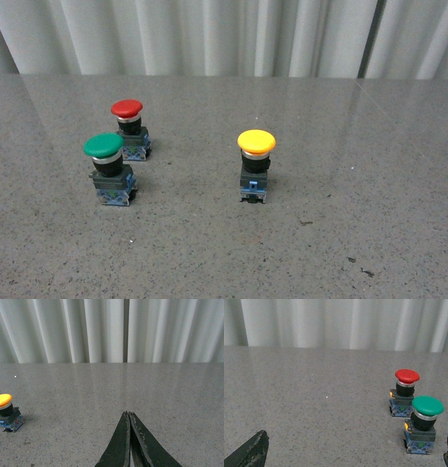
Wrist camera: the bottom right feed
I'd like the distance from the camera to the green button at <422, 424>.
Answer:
About 0.267 metres from the camera.
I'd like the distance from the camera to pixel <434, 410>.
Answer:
About 0.252 metres from the camera.
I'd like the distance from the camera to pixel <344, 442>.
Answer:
About 0.310 metres from the camera.
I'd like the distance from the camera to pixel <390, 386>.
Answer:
About 0.466 metres from the camera.
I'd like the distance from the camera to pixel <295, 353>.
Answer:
About 0.647 metres from the camera.
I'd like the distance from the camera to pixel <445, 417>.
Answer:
About 0.373 metres from the camera.
